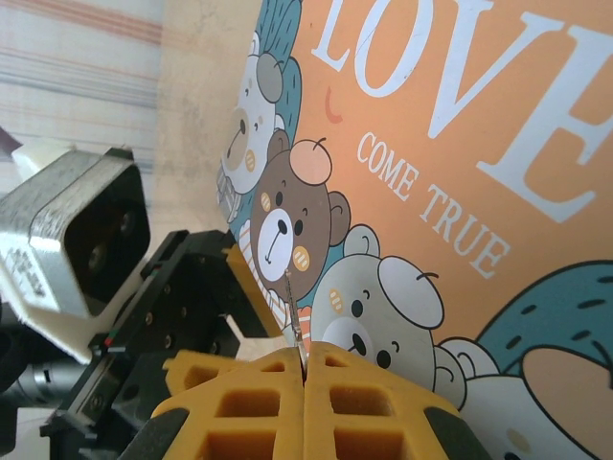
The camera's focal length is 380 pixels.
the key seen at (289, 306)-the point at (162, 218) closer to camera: The key seen at (289, 306).
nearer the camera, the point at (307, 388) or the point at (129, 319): The point at (307, 388).
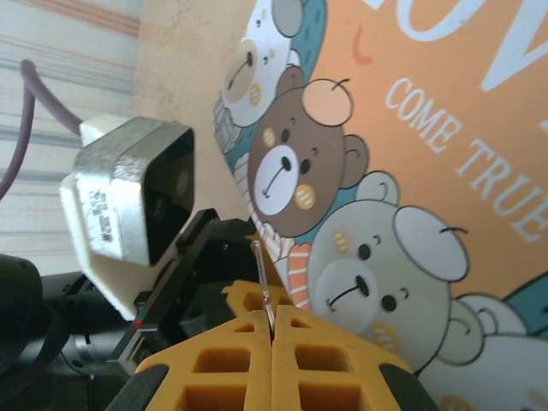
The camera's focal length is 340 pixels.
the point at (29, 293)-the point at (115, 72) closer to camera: The point at (29, 293).
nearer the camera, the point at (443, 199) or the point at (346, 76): The point at (443, 199).
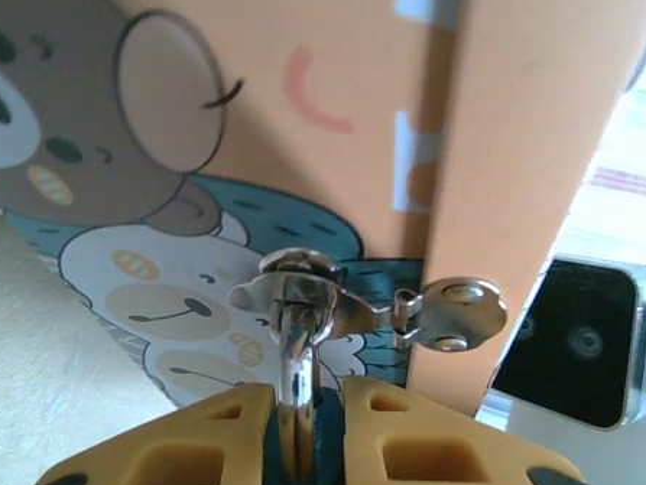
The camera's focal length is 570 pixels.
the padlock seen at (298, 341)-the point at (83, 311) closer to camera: The padlock seen at (298, 341).
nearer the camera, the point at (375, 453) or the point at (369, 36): The point at (369, 36).
